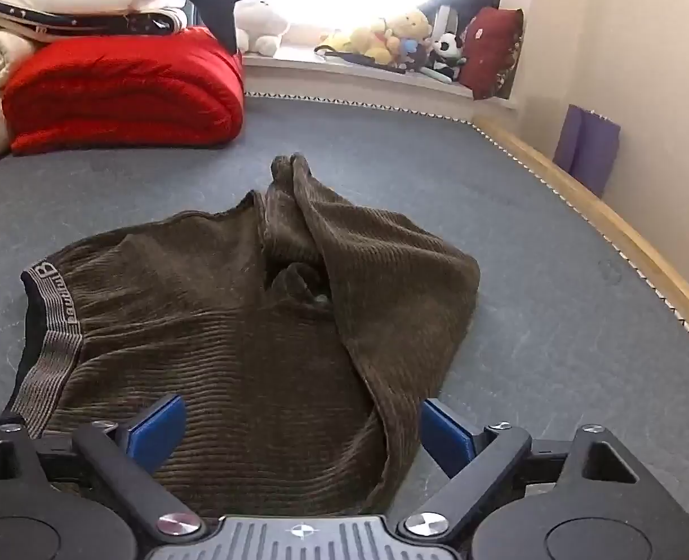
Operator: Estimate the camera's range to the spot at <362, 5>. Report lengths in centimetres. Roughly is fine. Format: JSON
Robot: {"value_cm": 168}
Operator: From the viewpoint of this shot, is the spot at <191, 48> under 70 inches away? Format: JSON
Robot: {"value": true}
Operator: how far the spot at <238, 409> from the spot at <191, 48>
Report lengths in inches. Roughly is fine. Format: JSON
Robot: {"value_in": 34}
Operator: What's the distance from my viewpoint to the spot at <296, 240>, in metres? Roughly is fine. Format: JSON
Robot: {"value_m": 0.51}
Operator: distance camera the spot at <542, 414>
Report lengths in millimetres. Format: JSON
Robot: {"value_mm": 427}
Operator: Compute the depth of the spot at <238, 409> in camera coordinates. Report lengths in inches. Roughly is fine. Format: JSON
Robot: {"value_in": 14}
